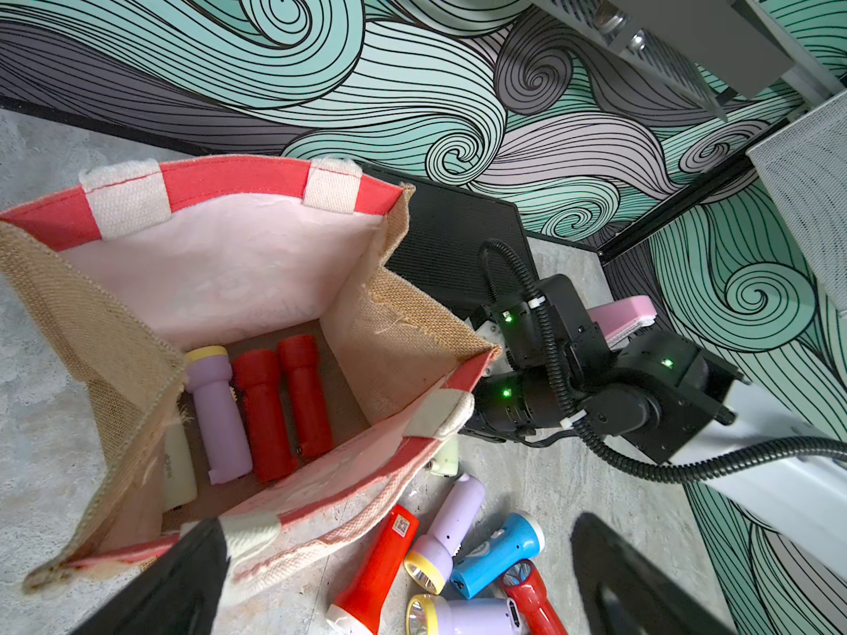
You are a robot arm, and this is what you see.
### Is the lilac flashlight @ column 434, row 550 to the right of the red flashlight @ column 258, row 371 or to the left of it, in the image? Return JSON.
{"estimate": "right"}

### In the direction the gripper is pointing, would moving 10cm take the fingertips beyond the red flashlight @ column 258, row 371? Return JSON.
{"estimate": false}

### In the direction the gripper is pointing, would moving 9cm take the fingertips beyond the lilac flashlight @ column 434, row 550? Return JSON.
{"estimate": false}

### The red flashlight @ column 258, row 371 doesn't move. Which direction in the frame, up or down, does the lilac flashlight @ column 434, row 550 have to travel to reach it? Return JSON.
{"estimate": "up"}

